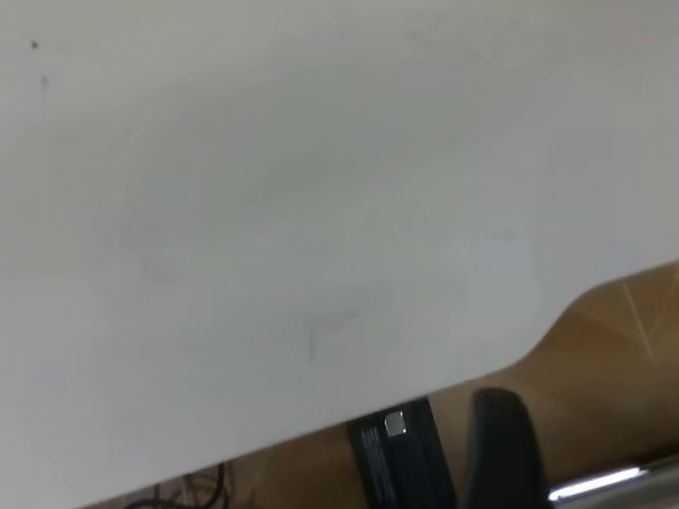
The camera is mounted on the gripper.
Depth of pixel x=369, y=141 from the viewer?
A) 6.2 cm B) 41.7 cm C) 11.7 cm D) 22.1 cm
B)
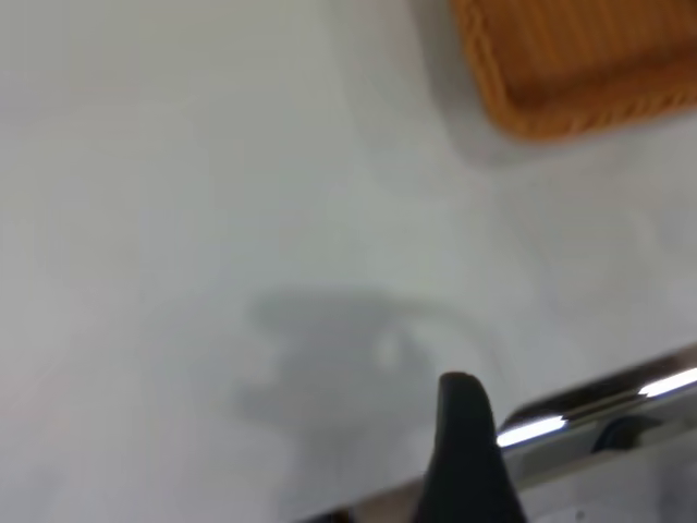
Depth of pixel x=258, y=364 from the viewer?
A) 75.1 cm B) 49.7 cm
B)
